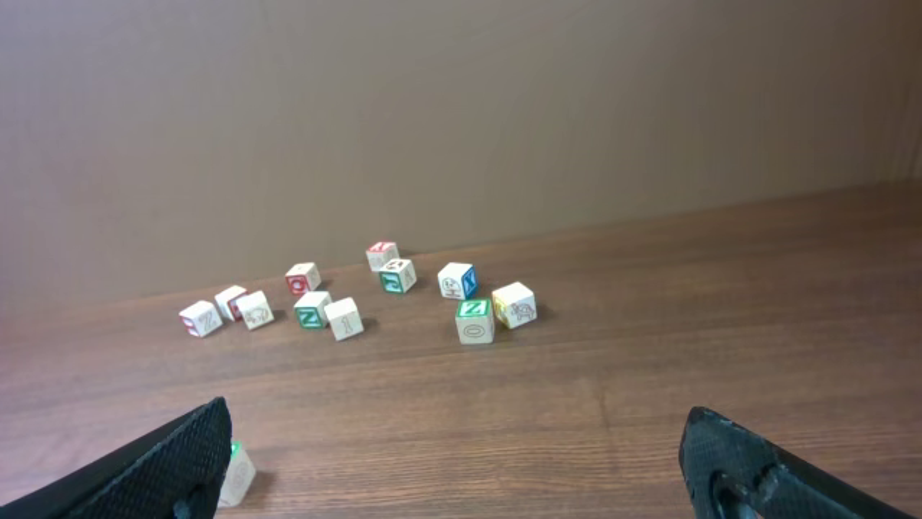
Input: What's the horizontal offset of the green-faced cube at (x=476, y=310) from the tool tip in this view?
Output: right: 1.6 cm
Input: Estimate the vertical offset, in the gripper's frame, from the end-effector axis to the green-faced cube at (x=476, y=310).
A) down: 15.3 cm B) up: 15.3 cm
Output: A
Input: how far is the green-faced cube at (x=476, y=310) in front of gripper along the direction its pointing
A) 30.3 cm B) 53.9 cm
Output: A
